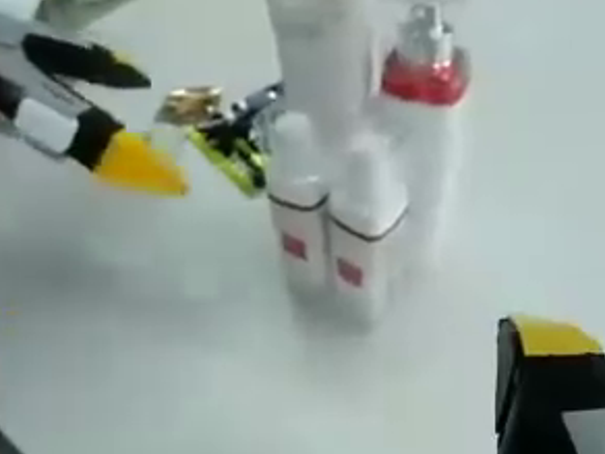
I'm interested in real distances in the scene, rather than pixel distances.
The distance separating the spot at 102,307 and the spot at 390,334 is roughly 181 mm.
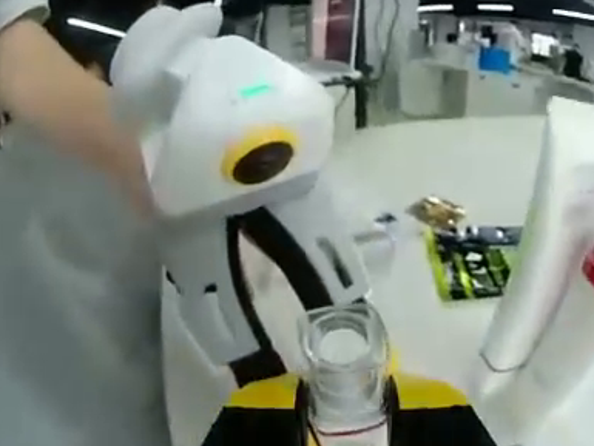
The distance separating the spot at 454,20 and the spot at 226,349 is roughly 5481 mm.
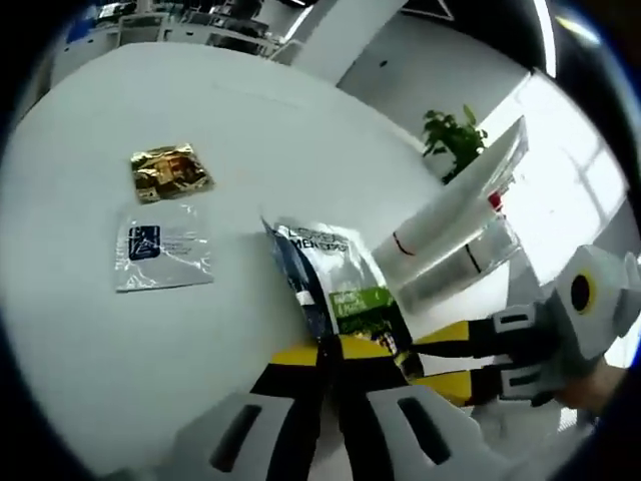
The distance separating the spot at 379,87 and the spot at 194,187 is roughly 3252 mm.
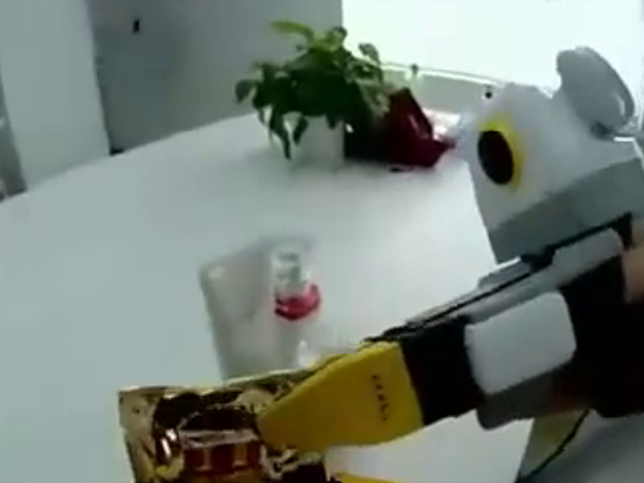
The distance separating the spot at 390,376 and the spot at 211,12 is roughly 3056 mm.
